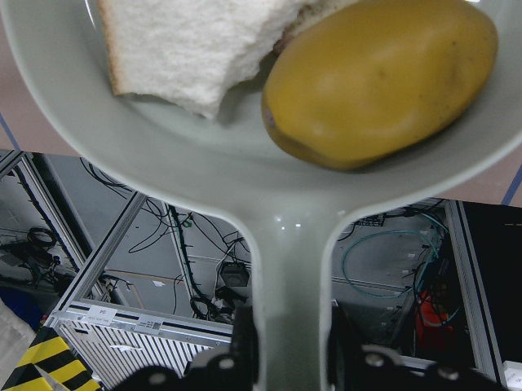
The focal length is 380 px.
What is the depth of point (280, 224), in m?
0.15
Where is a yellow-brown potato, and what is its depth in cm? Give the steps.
Location: (379, 77)
Edge pixels: (265, 124), (495, 27)
Span in the image = √((495 − 265)² + (124 − 27)²) = 250 px
Actual span ≈ 9.0 cm
Distance = focal length × actual span / span in the image = 380 × 9.0 / 250 = 13.7 cm
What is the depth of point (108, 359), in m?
1.14
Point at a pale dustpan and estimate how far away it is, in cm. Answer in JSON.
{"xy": [245, 163], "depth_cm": 17.9}
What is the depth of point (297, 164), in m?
0.18
